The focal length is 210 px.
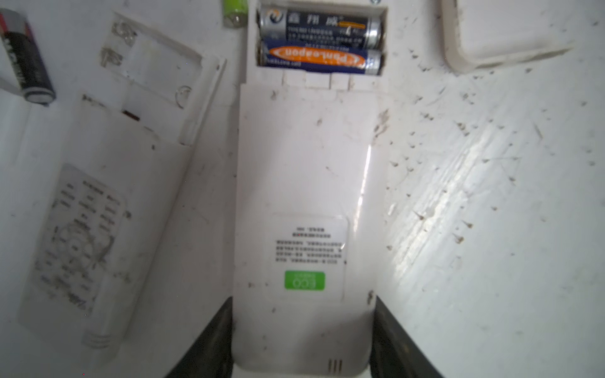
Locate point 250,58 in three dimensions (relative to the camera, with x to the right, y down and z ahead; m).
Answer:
(-0.019, -0.043, 0.079)

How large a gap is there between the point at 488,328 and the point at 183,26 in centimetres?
17.9

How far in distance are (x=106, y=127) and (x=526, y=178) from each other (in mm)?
169

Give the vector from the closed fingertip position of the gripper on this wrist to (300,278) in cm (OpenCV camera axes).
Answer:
(0.0, -1.9, -1.7)

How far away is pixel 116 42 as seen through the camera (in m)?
0.101

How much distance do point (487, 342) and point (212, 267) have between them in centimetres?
12.5

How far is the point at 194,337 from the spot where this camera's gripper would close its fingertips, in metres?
0.061

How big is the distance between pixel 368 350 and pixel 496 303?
56 millimetres

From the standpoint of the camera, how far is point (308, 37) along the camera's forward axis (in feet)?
0.257

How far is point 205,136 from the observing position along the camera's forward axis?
0.099 meters

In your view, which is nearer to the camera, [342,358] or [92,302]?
[342,358]

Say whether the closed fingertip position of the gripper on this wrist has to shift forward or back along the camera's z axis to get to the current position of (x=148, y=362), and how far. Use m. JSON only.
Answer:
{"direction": "forward", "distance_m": 0.022}

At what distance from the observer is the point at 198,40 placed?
0.095 meters

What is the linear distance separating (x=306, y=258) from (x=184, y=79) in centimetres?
9.0

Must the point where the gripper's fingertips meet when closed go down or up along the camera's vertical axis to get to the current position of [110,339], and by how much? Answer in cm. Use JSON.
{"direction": "down", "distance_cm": 1.9}

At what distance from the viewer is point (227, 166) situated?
0.098m

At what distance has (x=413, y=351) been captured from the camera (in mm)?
64

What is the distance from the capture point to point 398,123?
8.6 centimetres

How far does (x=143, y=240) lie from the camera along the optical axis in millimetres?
92

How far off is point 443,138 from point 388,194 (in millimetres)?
29

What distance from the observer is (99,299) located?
0.098 metres

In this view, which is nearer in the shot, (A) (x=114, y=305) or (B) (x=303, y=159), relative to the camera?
(B) (x=303, y=159)

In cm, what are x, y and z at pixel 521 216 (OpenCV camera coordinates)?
(8.5, 1.2, 8.2)

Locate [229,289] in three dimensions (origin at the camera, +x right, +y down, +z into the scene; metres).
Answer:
(-0.035, 0.048, 0.104)

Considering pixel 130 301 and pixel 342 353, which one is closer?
pixel 342 353
